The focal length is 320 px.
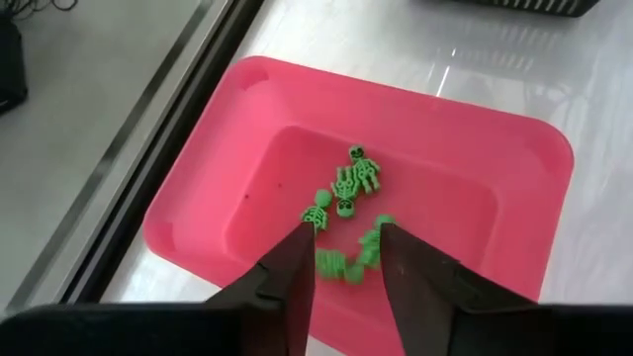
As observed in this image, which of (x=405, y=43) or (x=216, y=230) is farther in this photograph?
(x=405, y=43)

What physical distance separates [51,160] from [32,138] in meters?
0.210

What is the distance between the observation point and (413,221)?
20.4 centimetres

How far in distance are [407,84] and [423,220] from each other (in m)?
0.104

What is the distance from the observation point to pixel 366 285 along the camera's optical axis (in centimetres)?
19.8

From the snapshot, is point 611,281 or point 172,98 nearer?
point 611,281

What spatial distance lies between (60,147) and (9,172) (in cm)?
28.8

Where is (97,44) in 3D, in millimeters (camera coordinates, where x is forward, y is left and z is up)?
(1673, 1172, 724)

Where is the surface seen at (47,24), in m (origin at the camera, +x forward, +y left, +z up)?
(1.828, 1.564, 0.903)

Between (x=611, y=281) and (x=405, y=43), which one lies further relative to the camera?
(x=405, y=43)

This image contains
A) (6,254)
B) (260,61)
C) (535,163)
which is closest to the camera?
(535,163)

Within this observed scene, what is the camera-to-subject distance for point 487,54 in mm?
233

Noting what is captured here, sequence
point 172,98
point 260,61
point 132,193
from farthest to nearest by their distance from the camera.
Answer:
point 172,98, point 132,193, point 260,61

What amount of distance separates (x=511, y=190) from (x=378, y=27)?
168mm

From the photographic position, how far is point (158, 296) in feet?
0.745

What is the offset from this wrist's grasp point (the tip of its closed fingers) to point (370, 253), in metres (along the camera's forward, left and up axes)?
(0.083, -0.021, -0.025)

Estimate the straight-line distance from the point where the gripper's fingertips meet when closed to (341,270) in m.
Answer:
0.094

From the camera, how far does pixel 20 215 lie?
1.405 meters

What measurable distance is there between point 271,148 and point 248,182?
3.0 centimetres

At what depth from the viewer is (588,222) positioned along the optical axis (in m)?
0.184

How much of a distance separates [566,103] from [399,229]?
0.620 feet

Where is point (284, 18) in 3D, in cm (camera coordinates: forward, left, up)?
(29.1, 3.2, 14.9)

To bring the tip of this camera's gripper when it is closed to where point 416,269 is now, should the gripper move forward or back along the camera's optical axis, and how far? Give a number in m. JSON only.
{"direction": "back", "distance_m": 0.035}

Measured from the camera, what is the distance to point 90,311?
3.4 centimetres

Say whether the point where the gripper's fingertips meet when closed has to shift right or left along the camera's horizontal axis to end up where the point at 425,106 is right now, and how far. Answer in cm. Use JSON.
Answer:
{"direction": "right", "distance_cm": 4.5}

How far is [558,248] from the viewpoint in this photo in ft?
0.600

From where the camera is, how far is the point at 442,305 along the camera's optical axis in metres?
0.064
